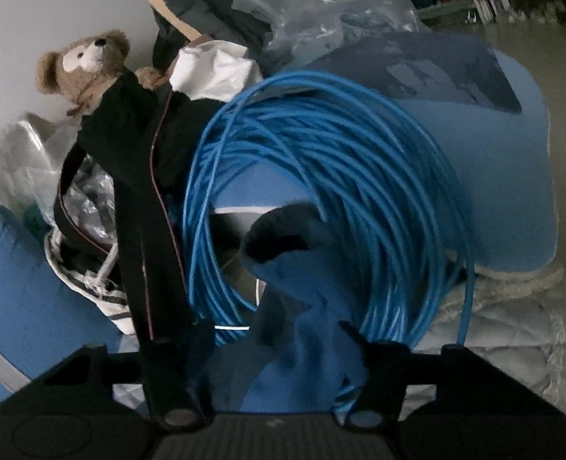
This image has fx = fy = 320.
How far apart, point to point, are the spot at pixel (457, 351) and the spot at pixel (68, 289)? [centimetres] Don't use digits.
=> forty-seven centimetres
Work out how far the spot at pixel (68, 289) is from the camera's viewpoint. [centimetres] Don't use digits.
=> thirty-eight centimetres
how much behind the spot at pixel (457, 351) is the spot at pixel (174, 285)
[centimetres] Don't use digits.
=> twenty-two centimetres
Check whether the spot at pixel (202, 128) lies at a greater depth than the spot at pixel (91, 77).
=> no
